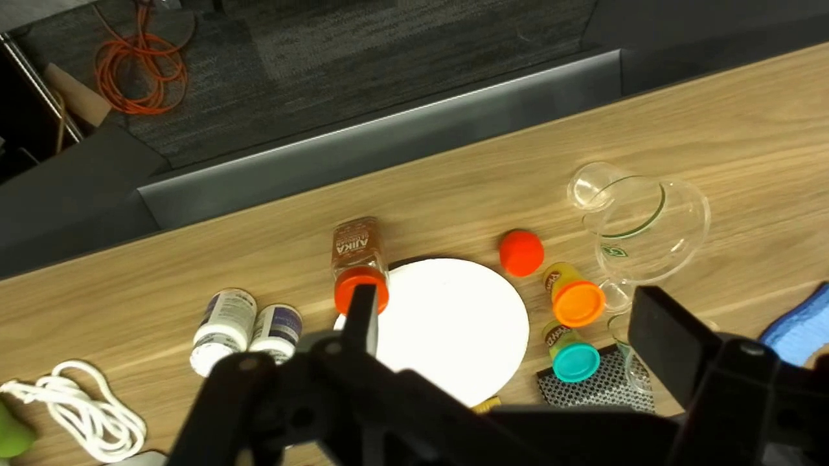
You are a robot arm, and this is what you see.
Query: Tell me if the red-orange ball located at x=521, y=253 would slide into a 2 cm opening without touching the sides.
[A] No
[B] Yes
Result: [A] No
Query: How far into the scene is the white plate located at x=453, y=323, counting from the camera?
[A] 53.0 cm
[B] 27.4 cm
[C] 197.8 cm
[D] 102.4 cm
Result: [A] 53.0 cm
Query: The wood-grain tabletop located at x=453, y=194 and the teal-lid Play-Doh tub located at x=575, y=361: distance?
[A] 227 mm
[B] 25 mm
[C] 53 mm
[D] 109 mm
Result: [A] 227 mm
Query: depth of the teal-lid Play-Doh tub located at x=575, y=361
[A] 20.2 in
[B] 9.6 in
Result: [A] 20.2 in
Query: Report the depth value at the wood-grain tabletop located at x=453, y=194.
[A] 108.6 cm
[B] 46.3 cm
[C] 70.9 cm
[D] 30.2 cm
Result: [B] 46.3 cm
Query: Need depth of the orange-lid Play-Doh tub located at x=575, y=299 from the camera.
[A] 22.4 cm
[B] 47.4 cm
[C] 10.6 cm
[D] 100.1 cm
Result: [B] 47.4 cm
